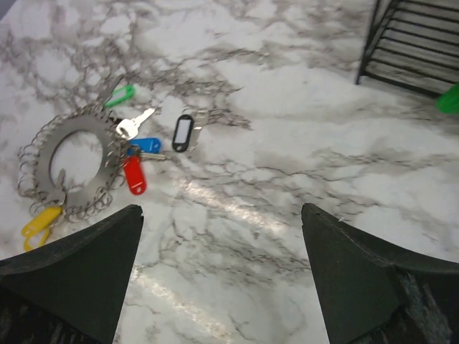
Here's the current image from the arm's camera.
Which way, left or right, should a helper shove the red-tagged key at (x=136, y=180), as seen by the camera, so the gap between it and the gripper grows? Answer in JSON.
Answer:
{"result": "left"}
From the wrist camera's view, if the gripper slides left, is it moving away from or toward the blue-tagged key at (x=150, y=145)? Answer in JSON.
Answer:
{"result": "toward"}
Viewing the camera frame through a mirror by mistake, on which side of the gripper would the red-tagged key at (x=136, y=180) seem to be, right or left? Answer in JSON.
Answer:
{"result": "right"}
